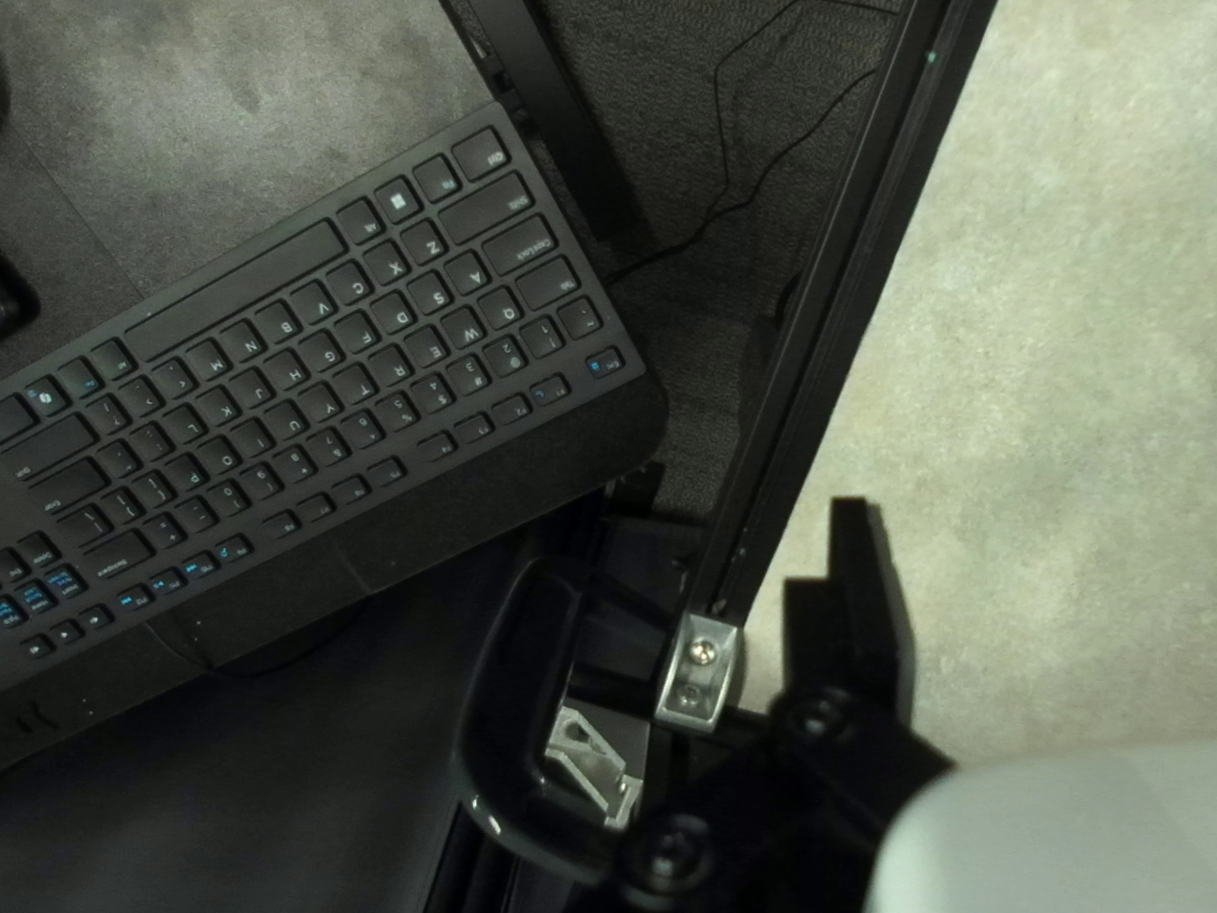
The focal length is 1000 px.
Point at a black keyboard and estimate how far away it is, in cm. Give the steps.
Location: (378, 341)
Edges: (134, 307), (268, 557)
Apparent size = √((268 - 134)² + (557 - 307)²) = 284 px
Actual size ≈ 12.6 cm
Depth = focal length · actual size / apparent size = 1000 · 12.6 / 284 = 44.4 cm
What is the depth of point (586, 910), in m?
0.10
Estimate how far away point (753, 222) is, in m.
1.14
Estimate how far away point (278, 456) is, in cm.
46.4
